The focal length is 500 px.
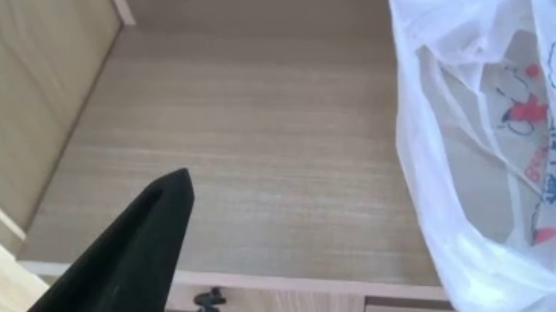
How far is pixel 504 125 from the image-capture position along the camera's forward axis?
52.0 centimetres

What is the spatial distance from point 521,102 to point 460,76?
72 mm

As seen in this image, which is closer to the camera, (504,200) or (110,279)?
(110,279)

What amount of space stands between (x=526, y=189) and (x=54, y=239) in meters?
0.450

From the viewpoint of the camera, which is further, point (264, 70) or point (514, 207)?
point (264, 70)

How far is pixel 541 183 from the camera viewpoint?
47.1 centimetres

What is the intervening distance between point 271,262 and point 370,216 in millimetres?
102

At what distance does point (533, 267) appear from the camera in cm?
33.2

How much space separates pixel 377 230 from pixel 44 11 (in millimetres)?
381

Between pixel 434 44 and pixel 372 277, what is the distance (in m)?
0.271

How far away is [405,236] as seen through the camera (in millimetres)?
454

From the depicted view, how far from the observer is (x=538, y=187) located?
1.536 ft

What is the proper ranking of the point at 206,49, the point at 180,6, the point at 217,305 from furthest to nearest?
1. the point at 180,6
2. the point at 206,49
3. the point at 217,305

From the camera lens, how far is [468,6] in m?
0.530

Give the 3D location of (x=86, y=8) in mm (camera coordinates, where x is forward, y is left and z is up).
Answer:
(598, 207, 159)

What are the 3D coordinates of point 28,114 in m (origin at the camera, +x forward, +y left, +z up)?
(0.508, 0.231, 0.036)

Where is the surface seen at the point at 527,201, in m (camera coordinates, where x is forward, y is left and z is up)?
(0.462, -0.239, -0.043)

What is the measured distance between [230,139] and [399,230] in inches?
7.91

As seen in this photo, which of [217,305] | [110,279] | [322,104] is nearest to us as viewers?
[110,279]

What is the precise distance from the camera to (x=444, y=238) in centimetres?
36.6

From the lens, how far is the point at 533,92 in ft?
1.771

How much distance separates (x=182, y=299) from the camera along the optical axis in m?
0.518

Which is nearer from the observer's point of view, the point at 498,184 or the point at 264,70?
the point at 498,184
